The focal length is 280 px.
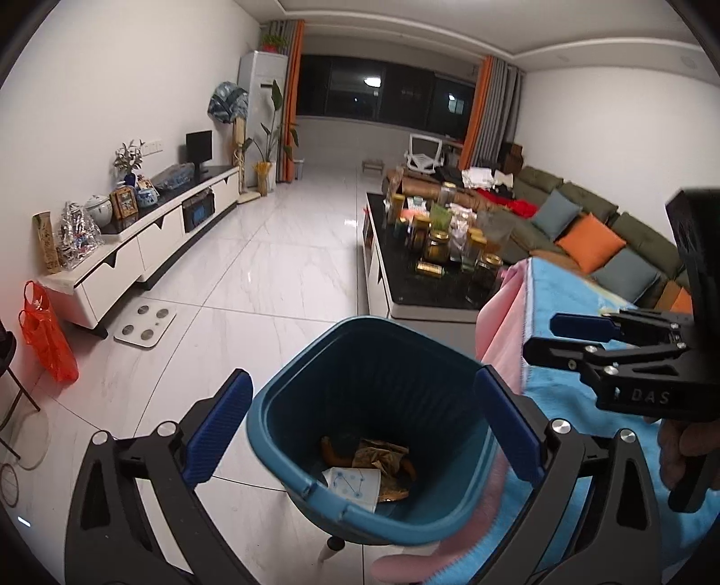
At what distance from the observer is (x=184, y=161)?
1.885 m

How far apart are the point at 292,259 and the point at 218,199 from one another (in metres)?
1.013

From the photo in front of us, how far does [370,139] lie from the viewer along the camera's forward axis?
164.96 inches

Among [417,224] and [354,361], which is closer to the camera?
[354,361]

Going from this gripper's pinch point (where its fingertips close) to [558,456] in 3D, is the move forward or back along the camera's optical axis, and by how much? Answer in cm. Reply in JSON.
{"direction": "back", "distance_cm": 8.2}

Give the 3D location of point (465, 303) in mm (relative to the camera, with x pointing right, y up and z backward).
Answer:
(324, -34, -834)

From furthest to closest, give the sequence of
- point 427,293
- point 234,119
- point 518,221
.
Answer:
point 234,119 > point 518,221 > point 427,293

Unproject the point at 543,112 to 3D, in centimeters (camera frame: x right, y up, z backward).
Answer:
(229.5, 229.0, -238.9)

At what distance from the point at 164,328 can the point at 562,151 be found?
3.768 metres

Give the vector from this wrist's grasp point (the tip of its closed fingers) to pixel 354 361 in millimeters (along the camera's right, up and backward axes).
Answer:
(-8, -37, -153)

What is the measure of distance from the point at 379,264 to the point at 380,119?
4.072m

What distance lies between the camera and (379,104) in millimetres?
3822

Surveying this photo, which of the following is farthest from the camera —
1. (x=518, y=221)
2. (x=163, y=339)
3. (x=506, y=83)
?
(x=506, y=83)

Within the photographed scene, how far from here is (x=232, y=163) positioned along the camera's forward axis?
264.7 centimetres

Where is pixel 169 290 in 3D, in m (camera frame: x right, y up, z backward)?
(-1.092, 0.013, -1.287)

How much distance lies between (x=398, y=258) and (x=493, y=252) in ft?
1.357

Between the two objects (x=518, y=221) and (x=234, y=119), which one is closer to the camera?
(x=518, y=221)

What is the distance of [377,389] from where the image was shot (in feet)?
0.962

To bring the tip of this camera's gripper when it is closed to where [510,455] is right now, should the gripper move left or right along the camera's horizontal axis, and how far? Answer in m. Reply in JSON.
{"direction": "right", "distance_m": 0.050}

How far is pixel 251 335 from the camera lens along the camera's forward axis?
1.139m

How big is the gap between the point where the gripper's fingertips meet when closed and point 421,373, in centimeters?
15.5

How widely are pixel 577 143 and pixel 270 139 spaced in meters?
3.469

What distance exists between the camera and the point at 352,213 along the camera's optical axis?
2696 millimetres

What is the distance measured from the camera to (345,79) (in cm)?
353.3

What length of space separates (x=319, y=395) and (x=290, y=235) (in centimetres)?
197.0

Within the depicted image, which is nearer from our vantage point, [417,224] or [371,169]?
[417,224]

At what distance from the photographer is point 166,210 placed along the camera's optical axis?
1.315 metres
